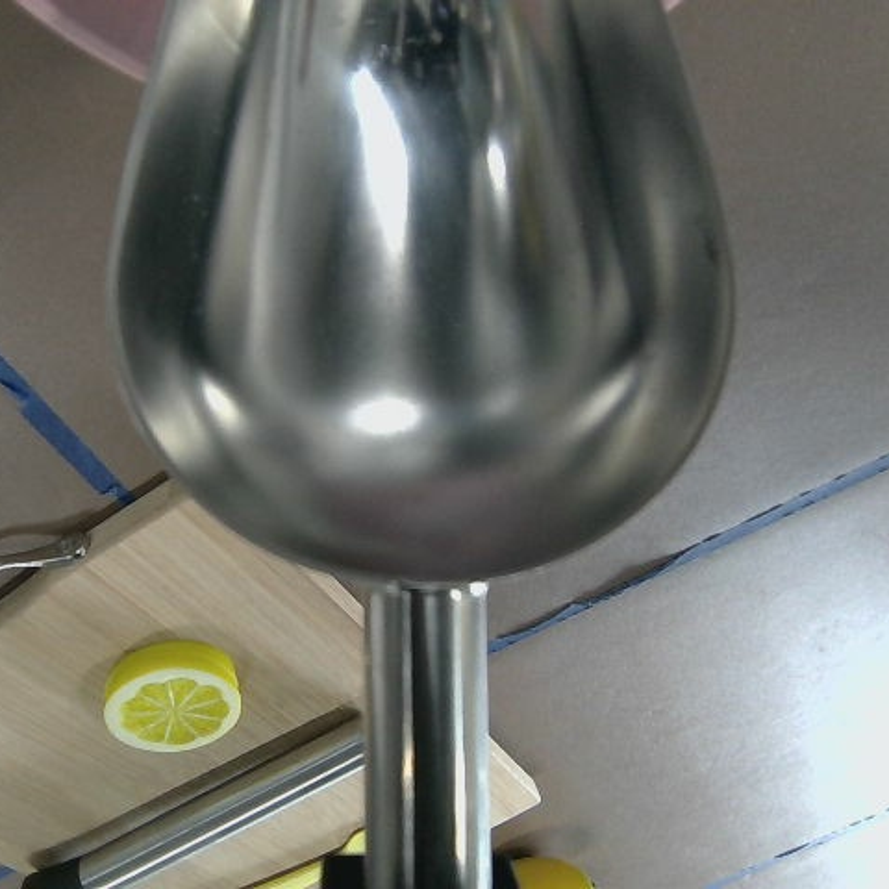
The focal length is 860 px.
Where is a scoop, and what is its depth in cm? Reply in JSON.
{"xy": [423, 263], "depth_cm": 10.5}
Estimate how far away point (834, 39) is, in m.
0.287
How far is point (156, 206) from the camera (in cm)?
11.1
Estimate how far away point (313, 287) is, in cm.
10.7
